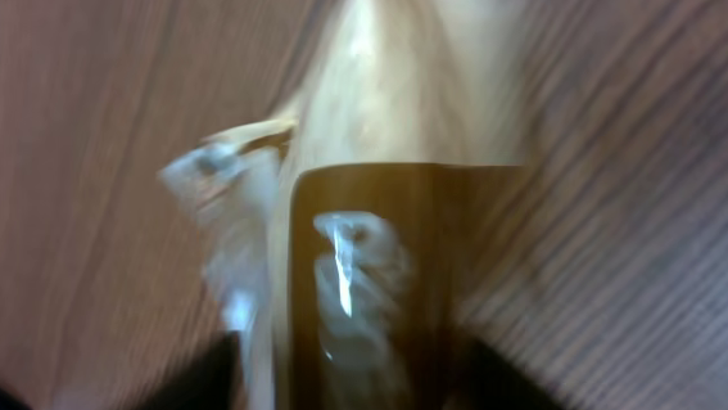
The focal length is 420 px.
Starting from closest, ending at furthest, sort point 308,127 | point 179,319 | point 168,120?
point 308,127 → point 168,120 → point 179,319

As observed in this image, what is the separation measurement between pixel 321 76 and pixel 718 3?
0.16m

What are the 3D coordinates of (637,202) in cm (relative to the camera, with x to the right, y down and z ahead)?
(11.1, -0.1, 16.9)

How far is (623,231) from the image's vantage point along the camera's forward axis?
0.17 m

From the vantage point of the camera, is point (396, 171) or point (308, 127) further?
point (308, 127)

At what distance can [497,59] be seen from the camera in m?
0.18

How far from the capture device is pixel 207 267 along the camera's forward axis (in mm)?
257

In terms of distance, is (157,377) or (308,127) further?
(157,377)

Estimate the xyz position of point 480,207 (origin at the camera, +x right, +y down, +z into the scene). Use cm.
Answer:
(5.3, 0.1, 19.1)

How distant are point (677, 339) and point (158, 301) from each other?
290 millimetres

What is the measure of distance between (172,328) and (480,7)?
26.7 cm

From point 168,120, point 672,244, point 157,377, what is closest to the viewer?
point 672,244

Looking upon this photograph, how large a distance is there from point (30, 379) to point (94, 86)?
0.28 meters

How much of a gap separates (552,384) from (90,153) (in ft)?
1.01

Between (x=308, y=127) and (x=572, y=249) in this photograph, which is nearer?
(x=572, y=249)

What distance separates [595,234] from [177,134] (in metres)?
0.23

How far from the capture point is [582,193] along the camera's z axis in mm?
176

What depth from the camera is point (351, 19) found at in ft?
0.64

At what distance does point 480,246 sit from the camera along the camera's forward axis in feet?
0.64

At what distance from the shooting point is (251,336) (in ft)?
0.83

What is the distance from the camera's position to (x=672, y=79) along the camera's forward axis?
15.7 centimetres

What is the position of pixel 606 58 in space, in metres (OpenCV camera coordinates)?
(0.095, -0.057, 0.163)

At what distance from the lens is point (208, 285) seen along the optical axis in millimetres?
260
